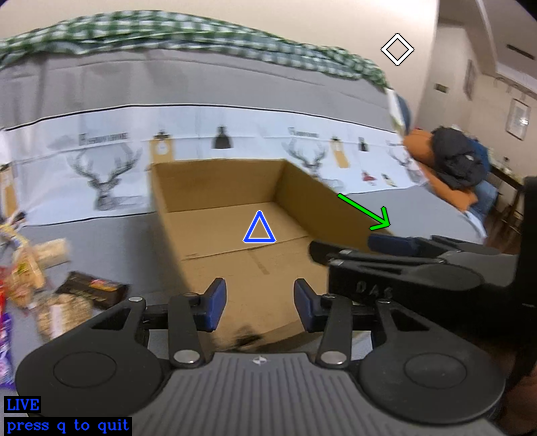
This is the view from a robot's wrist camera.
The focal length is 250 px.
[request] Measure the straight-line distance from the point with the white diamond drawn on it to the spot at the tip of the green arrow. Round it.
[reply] 134cm
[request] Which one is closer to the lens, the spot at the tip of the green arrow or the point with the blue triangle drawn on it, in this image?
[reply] The point with the blue triangle drawn on it
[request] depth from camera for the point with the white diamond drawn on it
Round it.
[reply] 114cm
